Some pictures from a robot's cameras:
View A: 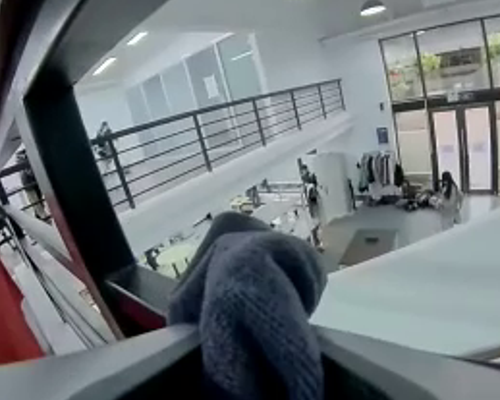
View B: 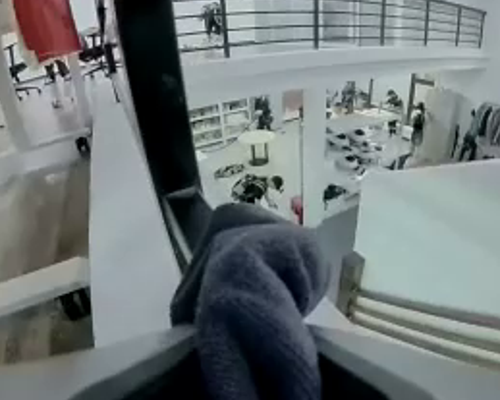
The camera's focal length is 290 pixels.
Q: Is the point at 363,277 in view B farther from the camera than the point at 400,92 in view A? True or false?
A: false
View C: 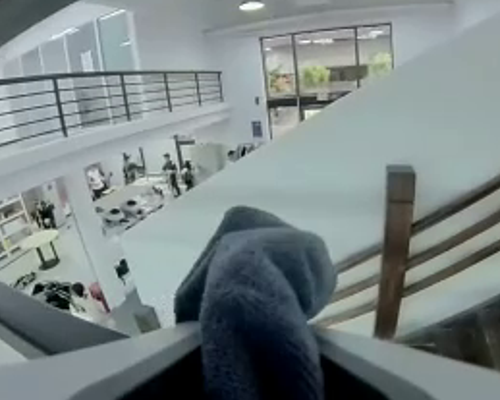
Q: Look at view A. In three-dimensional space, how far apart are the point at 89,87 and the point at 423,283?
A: ~26.6 feet
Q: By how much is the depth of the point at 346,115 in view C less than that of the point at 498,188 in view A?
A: 14.8 feet
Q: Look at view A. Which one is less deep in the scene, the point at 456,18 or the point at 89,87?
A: the point at 456,18
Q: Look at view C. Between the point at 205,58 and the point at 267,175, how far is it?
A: ~21.8 feet
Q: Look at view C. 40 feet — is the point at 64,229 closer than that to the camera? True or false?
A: true
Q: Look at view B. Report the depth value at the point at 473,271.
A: ~4.7 feet
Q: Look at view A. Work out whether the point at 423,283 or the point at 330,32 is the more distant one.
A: the point at 330,32
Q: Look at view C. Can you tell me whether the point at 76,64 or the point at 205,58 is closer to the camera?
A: the point at 76,64
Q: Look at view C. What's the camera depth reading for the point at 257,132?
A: ~26.4 feet
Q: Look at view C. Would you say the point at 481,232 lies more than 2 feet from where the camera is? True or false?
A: true
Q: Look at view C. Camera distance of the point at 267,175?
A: ~5.6 feet
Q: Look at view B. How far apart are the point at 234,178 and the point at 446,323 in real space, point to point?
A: ~20.0 feet
